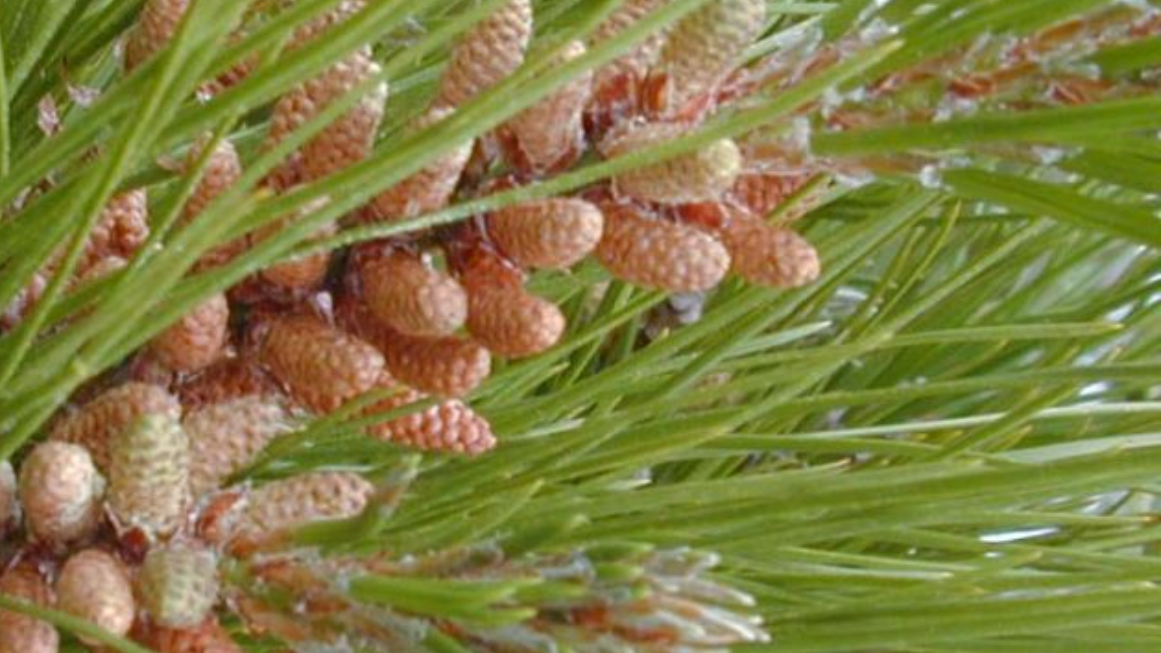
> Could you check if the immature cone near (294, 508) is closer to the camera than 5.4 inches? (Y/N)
N
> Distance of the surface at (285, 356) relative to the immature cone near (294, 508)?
Just about 0.6 inches.
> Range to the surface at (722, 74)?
Around 11.8 inches.
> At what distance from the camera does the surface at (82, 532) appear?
Roughly 11.7 inches.
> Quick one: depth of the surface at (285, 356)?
Approximately 11.9 inches.
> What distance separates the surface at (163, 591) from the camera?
11.2 inches from the camera.
